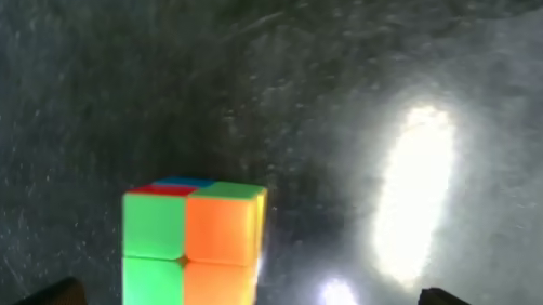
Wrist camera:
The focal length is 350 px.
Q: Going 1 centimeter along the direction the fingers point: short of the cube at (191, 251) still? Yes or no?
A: yes
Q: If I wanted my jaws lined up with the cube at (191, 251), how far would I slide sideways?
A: Roughly 2.6 centimeters to the left for the cube at (191, 251).
